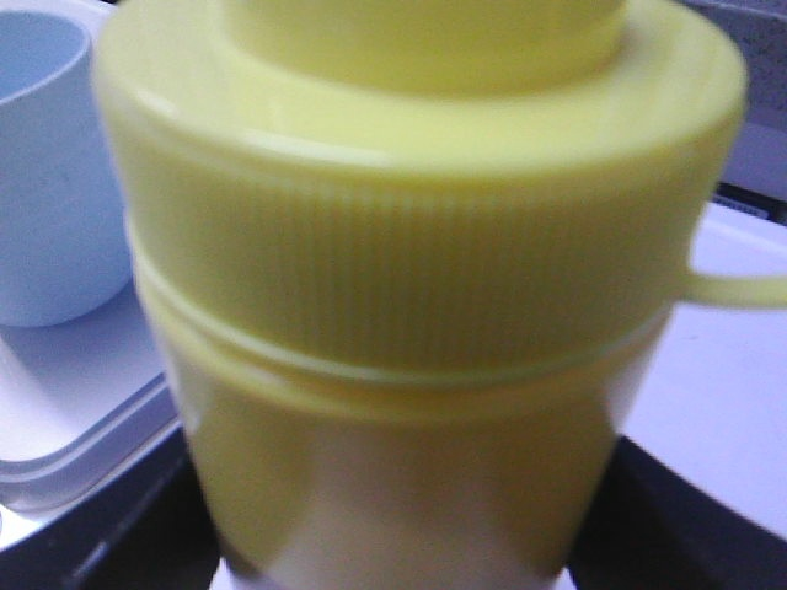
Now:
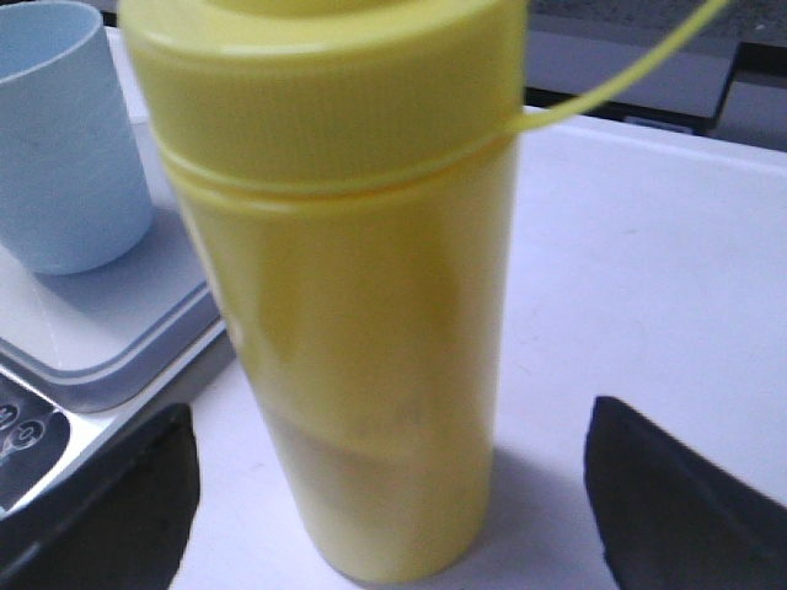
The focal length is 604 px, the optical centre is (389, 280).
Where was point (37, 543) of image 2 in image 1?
on the gripper
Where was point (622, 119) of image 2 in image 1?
hidden
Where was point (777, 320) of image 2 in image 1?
out of view
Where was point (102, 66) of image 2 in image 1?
[82, 103]
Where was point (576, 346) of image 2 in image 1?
hidden
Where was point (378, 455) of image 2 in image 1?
out of view
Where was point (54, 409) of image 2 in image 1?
out of view
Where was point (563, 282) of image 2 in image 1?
hidden
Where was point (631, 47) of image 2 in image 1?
hidden
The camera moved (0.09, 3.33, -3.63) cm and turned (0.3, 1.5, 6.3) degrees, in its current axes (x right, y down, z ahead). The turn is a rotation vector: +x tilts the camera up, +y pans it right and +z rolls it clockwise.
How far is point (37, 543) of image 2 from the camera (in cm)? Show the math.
Match in image 1: it moves with the camera, so can't triangulate
Depth by eye ≈ 6.9 cm
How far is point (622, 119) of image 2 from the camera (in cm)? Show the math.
Match in image 1: hidden, so can't triangulate
Depth by eye ≈ 38.1 cm
